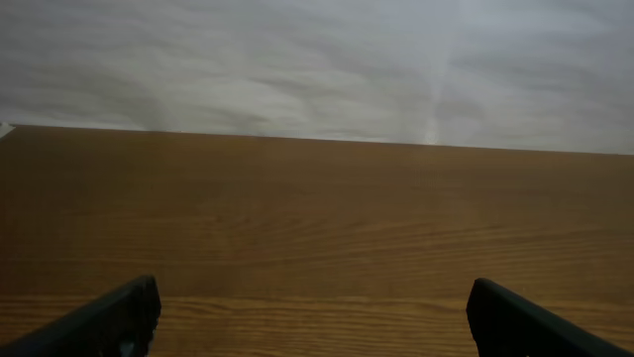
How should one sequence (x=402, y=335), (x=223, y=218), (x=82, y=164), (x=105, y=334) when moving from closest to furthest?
(x=105, y=334) < (x=402, y=335) < (x=223, y=218) < (x=82, y=164)

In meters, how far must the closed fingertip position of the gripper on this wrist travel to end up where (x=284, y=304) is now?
0.225

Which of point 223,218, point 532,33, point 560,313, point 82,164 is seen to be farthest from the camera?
point 532,33

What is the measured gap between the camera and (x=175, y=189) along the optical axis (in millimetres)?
459

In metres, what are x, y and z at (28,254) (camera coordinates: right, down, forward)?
(-0.299, 0.080, 0.338)

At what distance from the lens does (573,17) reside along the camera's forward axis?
1.778 ft

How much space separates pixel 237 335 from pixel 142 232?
18.6 cm

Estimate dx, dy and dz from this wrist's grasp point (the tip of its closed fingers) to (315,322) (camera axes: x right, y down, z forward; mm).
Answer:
(5, 94, 194)

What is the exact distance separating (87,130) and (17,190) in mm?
220

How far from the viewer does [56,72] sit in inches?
22.06

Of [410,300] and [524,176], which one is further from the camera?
[524,176]

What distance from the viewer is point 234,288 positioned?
1.044ft

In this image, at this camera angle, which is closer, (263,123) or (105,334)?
(105,334)

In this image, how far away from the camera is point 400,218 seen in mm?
435

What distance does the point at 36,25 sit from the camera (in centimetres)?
52.1

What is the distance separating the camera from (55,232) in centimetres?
36.9

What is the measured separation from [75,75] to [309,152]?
0.437 meters

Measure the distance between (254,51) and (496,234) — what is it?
473 mm

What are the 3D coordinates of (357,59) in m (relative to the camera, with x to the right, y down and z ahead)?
(0.084, -0.213, 0.572)

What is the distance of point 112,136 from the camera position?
0.604 metres

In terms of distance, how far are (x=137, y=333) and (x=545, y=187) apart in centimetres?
62.6

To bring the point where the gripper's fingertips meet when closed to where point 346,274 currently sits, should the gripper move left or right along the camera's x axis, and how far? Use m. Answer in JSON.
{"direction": "right", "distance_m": 0.038}

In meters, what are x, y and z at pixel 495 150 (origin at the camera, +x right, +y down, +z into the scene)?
(0.384, -0.060, 0.659)

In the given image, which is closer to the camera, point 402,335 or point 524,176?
point 402,335

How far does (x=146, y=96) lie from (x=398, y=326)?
565 millimetres

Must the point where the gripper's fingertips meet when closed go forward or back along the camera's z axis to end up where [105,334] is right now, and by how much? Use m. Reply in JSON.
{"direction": "back", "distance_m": 0.021}

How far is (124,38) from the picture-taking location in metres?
0.537
